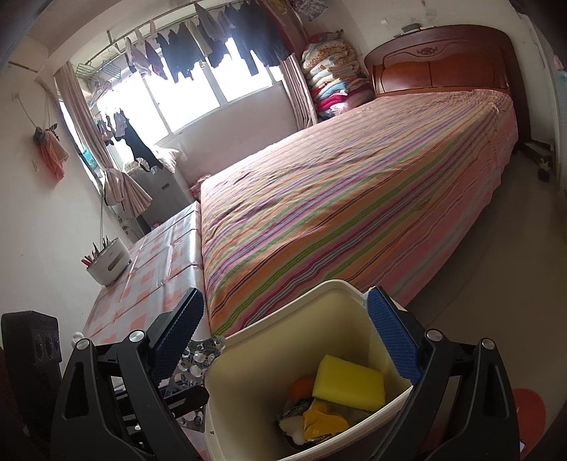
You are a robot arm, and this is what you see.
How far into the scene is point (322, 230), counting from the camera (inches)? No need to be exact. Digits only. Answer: 15
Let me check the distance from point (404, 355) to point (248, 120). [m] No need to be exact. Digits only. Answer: 2.92
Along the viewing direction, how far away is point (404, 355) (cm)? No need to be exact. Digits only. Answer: 7
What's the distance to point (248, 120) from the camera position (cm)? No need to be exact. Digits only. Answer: 252
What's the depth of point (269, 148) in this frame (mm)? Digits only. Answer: 1352
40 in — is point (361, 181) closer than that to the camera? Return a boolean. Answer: true
